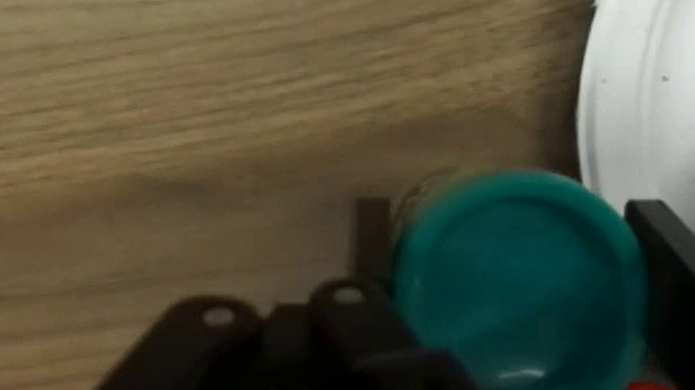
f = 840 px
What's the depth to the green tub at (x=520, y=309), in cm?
16.3cm
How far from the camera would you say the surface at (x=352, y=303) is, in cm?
12.3cm
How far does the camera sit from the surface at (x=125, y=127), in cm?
24.0cm
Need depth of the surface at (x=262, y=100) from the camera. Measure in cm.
23.9cm
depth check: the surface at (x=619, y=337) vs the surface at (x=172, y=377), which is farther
the surface at (x=619, y=337)
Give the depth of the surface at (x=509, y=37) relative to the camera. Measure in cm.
23.6cm
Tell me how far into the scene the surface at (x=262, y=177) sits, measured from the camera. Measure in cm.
24.6cm
